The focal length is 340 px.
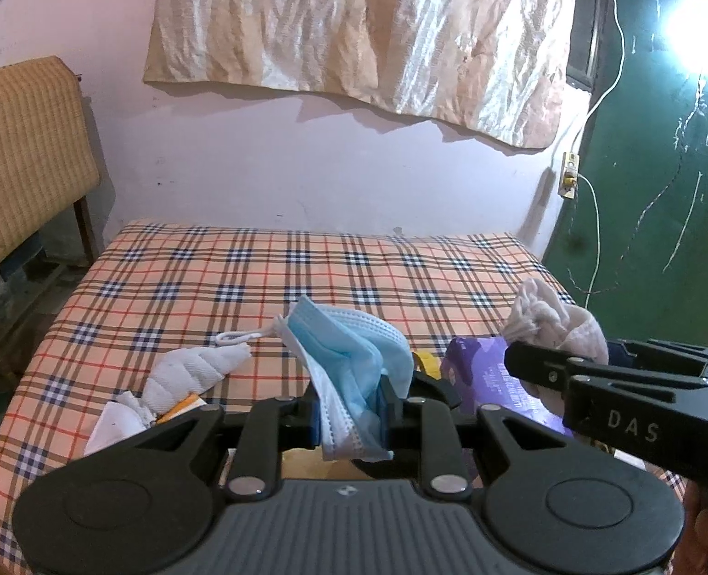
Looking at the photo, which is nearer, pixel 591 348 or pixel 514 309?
pixel 591 348

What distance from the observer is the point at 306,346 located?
0.449ft

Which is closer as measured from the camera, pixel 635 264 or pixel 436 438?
pixel 436 438

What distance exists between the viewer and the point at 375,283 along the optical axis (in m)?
0.532

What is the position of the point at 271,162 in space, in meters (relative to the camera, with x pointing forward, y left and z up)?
(0.973, 0.249, 0.384)

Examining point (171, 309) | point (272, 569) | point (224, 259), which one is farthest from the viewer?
point (224, 259)

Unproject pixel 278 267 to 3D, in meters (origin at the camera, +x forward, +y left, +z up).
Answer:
(0.531, 0.120, 0.032)

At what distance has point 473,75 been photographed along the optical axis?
2.769 ft

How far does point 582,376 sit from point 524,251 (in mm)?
676

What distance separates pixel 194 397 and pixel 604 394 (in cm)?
33.2

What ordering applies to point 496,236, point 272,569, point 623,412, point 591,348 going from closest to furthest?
point 272,569 < point 623,412 < point 591,348 < point 496,236

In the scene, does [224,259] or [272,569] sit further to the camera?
[224,259]

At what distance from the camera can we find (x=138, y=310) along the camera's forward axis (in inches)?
16.00

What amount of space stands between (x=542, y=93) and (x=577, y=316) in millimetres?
1091

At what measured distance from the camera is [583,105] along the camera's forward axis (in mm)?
899

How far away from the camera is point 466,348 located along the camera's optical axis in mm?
341

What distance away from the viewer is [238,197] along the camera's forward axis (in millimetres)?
1025

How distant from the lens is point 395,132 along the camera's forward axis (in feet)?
3.131

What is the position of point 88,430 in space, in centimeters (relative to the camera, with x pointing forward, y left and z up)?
(25.3, 27.9, -14.6)

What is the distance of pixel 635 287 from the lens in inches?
29.60

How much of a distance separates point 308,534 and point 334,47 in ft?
3.322

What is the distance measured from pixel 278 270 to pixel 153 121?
0.766 metres

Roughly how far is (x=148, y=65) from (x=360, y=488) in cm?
111.8
